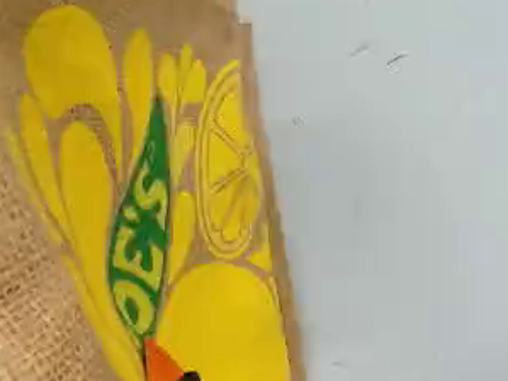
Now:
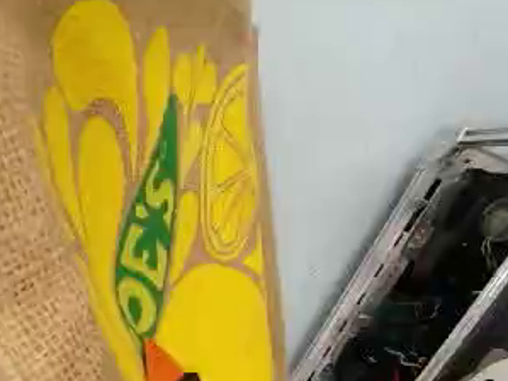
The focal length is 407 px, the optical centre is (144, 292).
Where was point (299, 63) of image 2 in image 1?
[467, 164]
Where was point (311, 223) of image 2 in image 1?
[468, 372]
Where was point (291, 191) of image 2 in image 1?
[442, 328]
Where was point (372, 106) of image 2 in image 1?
out of view
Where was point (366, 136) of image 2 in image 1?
out of view
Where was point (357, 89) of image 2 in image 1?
out of view
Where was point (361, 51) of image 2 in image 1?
out of view
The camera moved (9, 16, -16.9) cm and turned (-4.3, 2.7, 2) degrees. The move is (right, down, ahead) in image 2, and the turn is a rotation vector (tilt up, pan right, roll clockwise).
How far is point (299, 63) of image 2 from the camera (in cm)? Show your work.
Match in image 1: (467, 164)
Lens distortion: small
Corrected for the turn = (467, 164) rotated by (4.3, -2.7, -2) degrees = (440, 124)
Disparity in x = 440 - 299 = 141 px
Pixels from centre = 440 - 144 = 296 px
Depth = (focal length * move right - pixels from centre * move ahead) / disparity = (407 * 9 - 296 * (-16.9)) / 141 = (3663 - (-5002.4)) / 141 = 8665.4 / 141 = 61.5 cm
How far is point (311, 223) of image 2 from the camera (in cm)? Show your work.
Match in image 1: (468, 372)
Lens distortion: small
Corrected for the turn = (468, 372) rotated by (4.3, -2.7, -2) degrees = (437, 328)
Disparity in x = 437 - 311 = 126 px
Pixels from centre = 437 - 144 = 293 px
Depth = (focal length * move right - pixels from centre * move ahead) / disparity = (407 * 9 - 293 * (-16.9)) / 126 = (3663 - (-4951.7)) / 126 = 8614.7 / 126 = 68.4 cm
